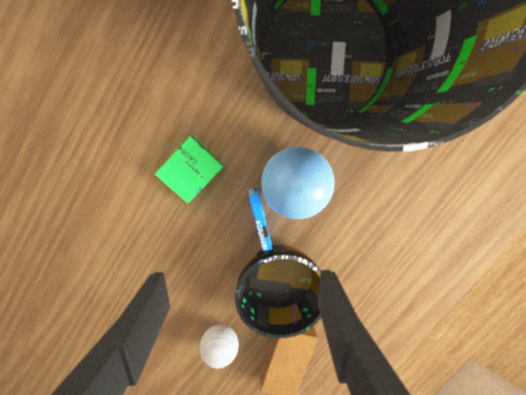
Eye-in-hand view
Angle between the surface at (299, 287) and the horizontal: 0°
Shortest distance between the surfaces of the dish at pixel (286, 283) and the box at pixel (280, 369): 0.007 m
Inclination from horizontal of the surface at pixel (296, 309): 75°
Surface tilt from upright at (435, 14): 8°
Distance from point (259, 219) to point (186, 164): 0.090 m
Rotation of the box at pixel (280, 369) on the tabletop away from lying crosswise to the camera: 74°
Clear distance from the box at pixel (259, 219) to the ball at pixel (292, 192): 0.004 m
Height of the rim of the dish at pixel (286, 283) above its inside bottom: 0.037 m
